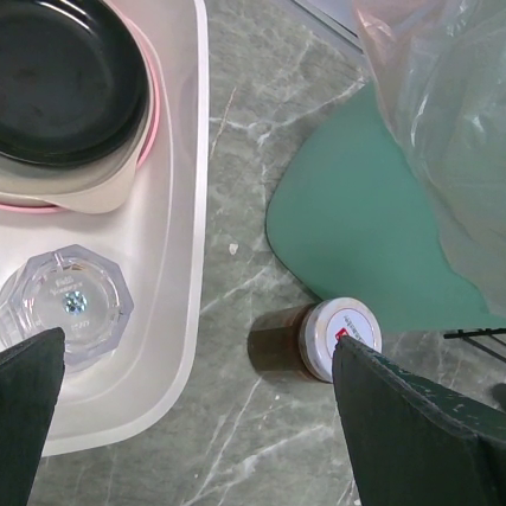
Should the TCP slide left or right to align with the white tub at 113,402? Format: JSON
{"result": "left"}

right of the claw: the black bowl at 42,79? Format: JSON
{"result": false}

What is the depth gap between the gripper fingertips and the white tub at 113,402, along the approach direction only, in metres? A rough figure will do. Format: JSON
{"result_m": 0.05}

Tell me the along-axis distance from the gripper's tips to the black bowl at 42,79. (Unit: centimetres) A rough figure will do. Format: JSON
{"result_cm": 24}

